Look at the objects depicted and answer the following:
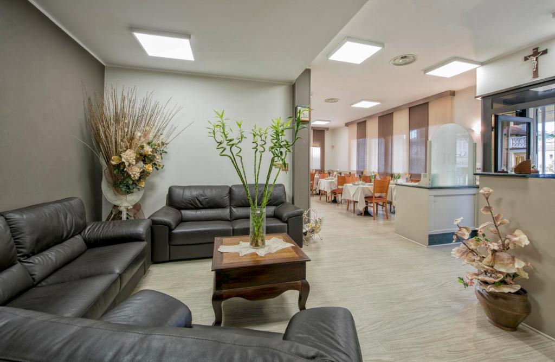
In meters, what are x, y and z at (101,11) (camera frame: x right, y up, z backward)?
(-1.76, 1.70, -2.32)

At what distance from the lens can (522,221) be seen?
1.86m

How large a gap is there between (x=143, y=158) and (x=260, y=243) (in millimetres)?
2085

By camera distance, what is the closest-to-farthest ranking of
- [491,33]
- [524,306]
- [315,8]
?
1. [524,306]
2. [315,8]
3. [491,33]

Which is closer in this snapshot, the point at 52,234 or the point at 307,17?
the point at 52,234

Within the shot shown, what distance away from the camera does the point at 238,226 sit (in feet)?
10.4

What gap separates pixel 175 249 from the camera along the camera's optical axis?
2959 mm

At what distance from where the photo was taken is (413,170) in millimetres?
6648

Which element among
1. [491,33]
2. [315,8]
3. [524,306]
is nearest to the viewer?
[524,306]

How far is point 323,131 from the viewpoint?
1099 cm

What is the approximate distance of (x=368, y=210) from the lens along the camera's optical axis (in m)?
6.46

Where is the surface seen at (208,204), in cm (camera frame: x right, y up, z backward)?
(-109, -37, -367)

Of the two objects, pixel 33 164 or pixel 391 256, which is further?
pixel 391 256

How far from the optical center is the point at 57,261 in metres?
1.88

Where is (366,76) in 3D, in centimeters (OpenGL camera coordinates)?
(172, 203, -451)

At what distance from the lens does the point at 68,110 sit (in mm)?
2748

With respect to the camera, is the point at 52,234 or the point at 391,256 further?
the point at 391,256

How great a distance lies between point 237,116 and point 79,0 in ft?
7.48

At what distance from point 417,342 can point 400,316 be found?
274 millimetres

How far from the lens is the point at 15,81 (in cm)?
205

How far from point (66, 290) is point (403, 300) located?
2647 millimetres

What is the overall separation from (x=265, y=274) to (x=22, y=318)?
147 centimetres

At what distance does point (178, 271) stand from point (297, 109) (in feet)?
10.0
